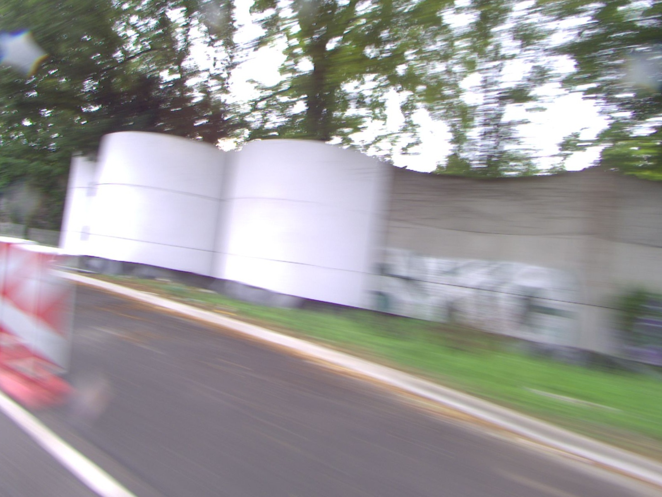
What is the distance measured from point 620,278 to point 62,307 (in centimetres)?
1163

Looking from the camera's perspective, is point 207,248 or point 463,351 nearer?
point 463,351

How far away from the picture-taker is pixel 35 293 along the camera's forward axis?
3552 millimetres

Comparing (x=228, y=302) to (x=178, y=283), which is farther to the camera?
(x=178, y=283)

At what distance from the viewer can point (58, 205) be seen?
62.5 ft

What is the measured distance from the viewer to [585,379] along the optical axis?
21.9 feet

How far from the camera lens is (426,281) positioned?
11.7 metres

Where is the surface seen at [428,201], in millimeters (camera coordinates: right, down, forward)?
(2781, -1286, 11768)

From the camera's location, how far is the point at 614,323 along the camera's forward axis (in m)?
9.46

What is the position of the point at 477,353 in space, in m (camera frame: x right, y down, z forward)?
(2.39, 1.64, 6.70)

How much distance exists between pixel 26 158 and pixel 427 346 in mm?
23798

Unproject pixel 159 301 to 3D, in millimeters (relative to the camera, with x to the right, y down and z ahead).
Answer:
(-3713, 1100, 8674)

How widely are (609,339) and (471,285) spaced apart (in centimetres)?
331

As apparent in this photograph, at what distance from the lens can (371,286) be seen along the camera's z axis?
36.0 ft

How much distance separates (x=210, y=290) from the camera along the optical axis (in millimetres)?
11314

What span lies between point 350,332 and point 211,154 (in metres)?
7.39

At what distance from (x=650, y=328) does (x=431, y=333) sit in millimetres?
6077

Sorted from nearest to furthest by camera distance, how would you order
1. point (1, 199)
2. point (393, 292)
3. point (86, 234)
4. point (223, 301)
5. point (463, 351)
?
point (463, 351) < point (223, 301) < point (393, 292) < point (86, 234) < point (1, 199)

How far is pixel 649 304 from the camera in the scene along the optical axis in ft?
31.2

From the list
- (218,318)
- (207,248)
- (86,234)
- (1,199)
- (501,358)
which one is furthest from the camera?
(1,199)

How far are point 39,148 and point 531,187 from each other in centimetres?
2429

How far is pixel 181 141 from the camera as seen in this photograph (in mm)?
11798
